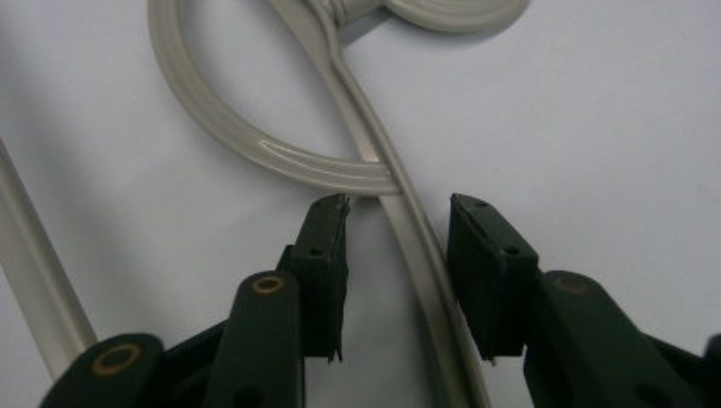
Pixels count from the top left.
Which is further off, the spot at (94, 181) or the spot at (364, 84)? Answer: spot at (364, 84)
From where the camera stands, is the spot at (441, 147) or the spot at (449, 315) closer? Answer: spot at (449, 315)
Which is closer to where the photo was taken from, the spot at (346, 17) or the spot at (354, 369)? Answer: spot at (354, 369)
Estimate depth: the spot at (63, 160). Answer in cm. Number only. Answer: 10
